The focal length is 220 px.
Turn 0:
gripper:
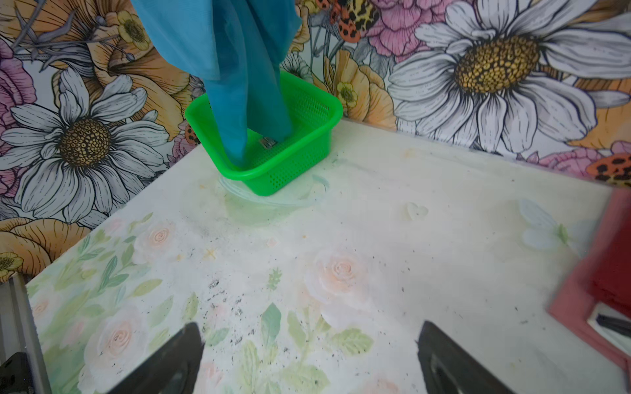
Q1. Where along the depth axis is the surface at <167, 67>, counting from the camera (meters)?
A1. 0.555

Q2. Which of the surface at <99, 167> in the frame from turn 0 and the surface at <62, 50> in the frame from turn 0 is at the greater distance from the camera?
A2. surface at <99, 167> in the frame from turn 0

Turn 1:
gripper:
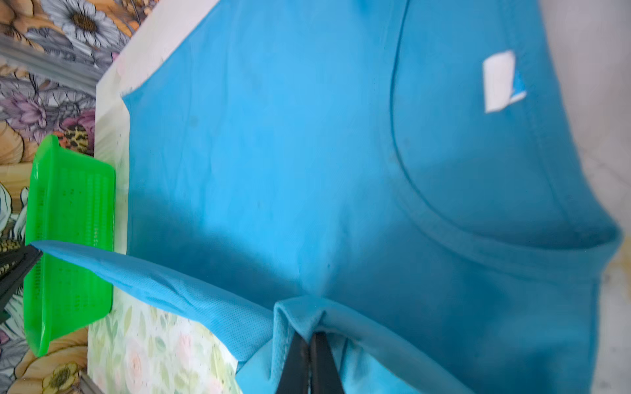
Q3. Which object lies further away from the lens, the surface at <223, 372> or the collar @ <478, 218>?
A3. surface at <223, 372>

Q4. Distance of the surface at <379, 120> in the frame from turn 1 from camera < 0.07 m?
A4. no

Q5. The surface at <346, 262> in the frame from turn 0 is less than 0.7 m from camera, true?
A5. yes

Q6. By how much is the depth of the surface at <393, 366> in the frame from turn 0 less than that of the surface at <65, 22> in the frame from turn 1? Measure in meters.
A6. 0.210

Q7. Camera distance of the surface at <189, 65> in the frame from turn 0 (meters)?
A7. 0.253

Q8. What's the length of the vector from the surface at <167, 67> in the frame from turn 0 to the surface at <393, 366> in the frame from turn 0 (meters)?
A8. 0.743

